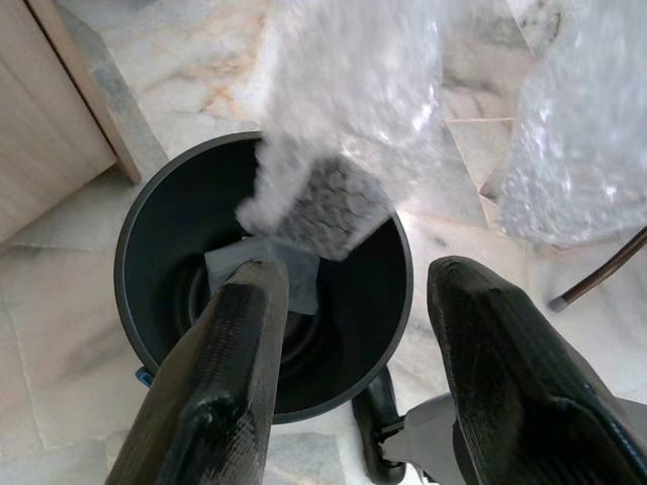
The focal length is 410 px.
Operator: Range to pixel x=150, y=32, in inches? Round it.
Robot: 30 inches.
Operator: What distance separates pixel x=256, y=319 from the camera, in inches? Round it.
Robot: 3 inches.
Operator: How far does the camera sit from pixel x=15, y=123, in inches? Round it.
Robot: 16 inches.
